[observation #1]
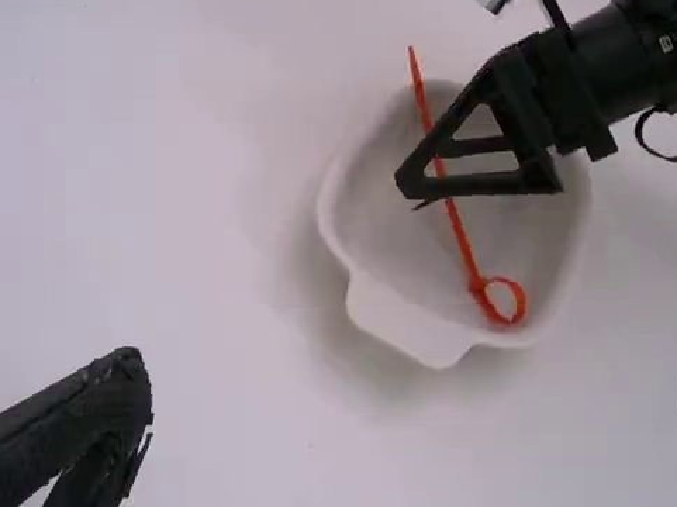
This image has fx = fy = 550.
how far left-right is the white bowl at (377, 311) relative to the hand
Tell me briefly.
Approximately 1.8 centimeters to the left.
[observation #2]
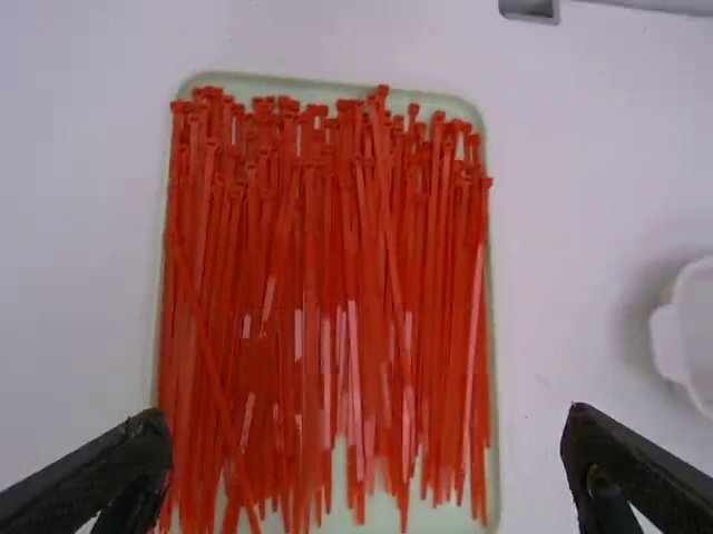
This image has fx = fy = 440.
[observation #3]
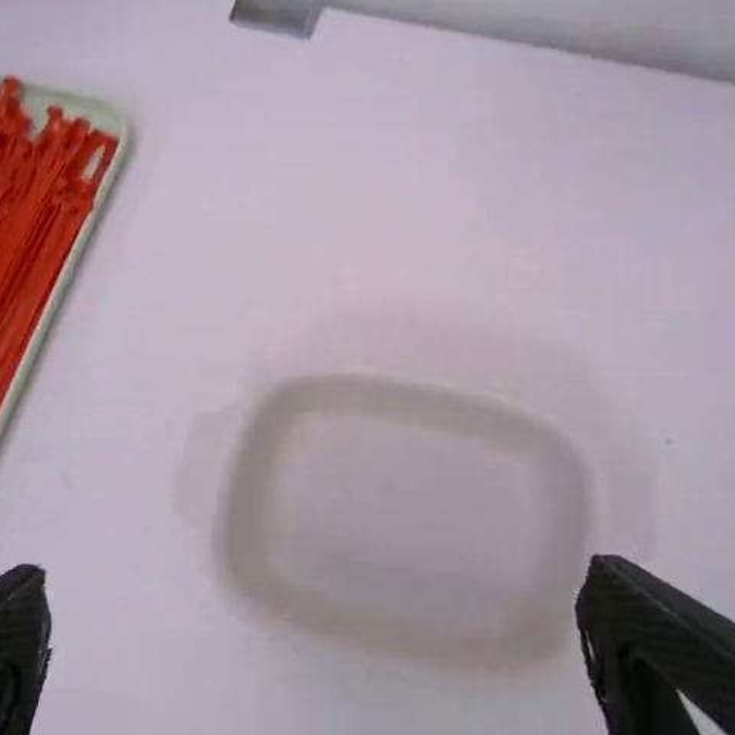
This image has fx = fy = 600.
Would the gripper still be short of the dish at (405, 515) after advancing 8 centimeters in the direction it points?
yes
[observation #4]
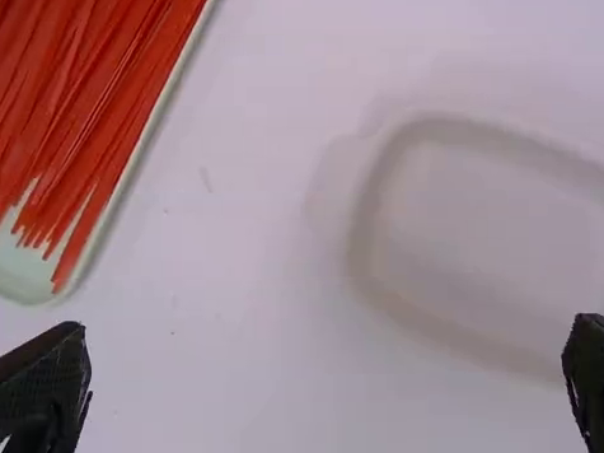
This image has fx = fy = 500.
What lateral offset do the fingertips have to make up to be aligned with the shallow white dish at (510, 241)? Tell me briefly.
Close to 11.7 centimeters to the right.
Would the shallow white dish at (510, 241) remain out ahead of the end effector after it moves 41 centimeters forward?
no
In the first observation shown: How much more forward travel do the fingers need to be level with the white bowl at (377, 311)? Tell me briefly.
12.3 centimeters from the fingertips.
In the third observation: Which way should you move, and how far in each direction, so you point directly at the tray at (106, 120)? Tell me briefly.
14.8 centimeters to the left and 5.1 centimeters up.
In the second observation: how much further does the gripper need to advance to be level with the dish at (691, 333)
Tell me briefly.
Approximately 26.2 centimeters.
